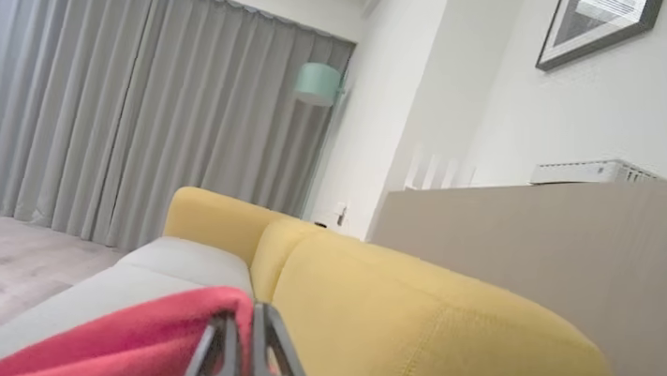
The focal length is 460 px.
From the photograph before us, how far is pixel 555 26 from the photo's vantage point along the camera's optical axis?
1.653 metres

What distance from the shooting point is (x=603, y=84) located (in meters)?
1.386

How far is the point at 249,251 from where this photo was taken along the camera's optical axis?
273.4cm

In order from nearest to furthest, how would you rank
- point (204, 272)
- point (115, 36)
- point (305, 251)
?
point (305, 251), point (204, 272), point (115, 36)

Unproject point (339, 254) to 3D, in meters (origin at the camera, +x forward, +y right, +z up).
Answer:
(1.034, 0.014, -0.146)

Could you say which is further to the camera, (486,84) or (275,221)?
(275,221)

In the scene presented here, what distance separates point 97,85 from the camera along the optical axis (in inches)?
134.24

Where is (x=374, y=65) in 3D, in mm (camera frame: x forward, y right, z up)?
(2846, 208, 666)

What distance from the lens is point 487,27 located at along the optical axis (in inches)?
77.61

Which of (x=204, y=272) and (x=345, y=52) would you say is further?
(x=345, y=52)

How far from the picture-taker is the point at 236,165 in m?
3.627

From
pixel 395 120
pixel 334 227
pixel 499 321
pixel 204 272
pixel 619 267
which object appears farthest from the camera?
pixel 334 227

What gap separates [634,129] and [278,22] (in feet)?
9.622

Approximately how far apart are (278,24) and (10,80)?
205.3 centimetres

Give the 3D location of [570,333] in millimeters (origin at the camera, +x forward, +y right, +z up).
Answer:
(590, 283, -176)

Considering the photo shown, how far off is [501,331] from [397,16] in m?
2.377

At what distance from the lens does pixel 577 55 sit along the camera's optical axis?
1.525 metres

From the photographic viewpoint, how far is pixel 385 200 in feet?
6.150

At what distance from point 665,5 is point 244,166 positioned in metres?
2.771

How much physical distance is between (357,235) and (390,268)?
1.217 metres

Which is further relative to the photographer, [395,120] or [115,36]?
[115,36]

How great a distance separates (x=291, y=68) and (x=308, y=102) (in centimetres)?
39.4

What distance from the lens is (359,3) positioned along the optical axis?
3.774m
